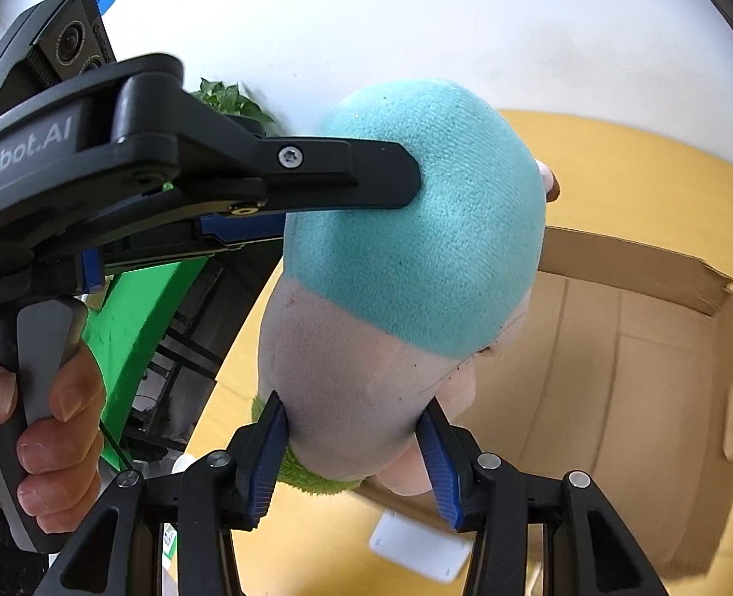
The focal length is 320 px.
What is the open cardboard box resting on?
A yellow table
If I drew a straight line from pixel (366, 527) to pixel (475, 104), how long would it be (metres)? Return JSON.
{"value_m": 0.383}
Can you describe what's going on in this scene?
A black gripper with blue pads is holding a soft toy that is light blue, pale pink and green. Behind it, an open brown cardboard box sits on a yellow table. A person's hand is visible on the left, along with a bright green surface.
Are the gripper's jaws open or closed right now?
Closed around a soft toy
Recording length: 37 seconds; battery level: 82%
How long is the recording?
The recording is 37 seconds long.
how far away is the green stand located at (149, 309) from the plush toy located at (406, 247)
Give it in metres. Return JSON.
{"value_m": 0.883}
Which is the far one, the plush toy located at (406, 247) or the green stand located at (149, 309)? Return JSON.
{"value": "green stand"}
